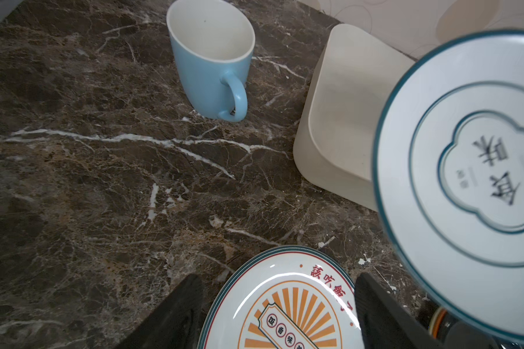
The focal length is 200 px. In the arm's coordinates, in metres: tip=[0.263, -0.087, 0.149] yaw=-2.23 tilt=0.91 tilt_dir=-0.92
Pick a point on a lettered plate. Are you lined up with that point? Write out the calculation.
Lettered plate: pixel (466, 163)
Going straight down, the gripper lands at: (238, 275)
Error right in the image ≈ 0.130 m
Error up in the image ≈ 0.068 m
Image right, in the arm's axes = (cos(yaw), sin(yaw)) = (cos(-2.23), sin(-2.23)) = (-0.612, -0.790)
Image up, in the arm's axes = (-sin(yaw), cos(yaw)) = (0.790, -0.612)
Move = error right × image right + error up × image up = 0.130 × (-0.612, -0.790) + 0.068 × (0.790, -0.612) = (-0.026, -0.144) m
Target = tip + move = (0.263, -0.087) + (-0.026, -0.144) = (0.237, -0.231) m
Length of the move = √((-0.026)² + (-0.144)²) = 0.146 m
Lined up (within 0.02 m)? 0.146 ≥ 0.02, so no
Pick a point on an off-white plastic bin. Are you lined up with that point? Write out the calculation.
Off-white plastic bin: pixel (359, 69)
Going straight down, the gripper lands at: (238, 275)
Error right in the image ≈ 0.203 m
Error up in the image ≈ 0.321 m
Image right, in the arm's axes = (cos(yaw), sin(yaw)) = (cos(-2.23), sin(-2.23)) = (-0.612, -0.790)
Image up, in the arm's axes = (-sin(yaw), cos(yaw)) = (0.790, -0.612)
Move = error right × image right + error up × image up = 0.203 × (-0.612, -0.790) + 0.321 × (0.790, -0.612) = (0.129, -0.357) m
Target = tip + move = (0.263, -0.087) + (0.129, -0.357) = (0.392, -0.444) m
Length of the move = √(0.129² + (-0.357)²) = 0.380 m
Lined up (within 0.02 m)? 0.380 ≥ 0.02, so no
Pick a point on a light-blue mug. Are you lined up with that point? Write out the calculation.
Light-blue mug: pixel (210, 29)
Going straight down, the gripper lands at: (238, 275)
Error right in the image ≈ -0.056 m
Error up in the image ≈ 0.244 m
Image right, in the arm's axes = (cos(yaw), sin(yaw)) = (cos(-2.23), sin(-2.23)) = (-0.612, -0.790)
Image up, in the arm's axes = (-sin(yaw), cos(yaw)) = (0.790, -0.612)
Move = error right × image right + error up × image up = -0.056 × (-0.612, -0.790) + 0.244 × (0.790, -0.612) = (0.227, -0.105) m
Target = tip + move = (0.263, -0.087) + (0.227, -0.105) = (0.490, -0.192) m
Length of the move = √(0.227² + (-0.105)²) = 0.250 m
Lined up (within 0.02 m)? 0.250 ≥ 0.02, so no
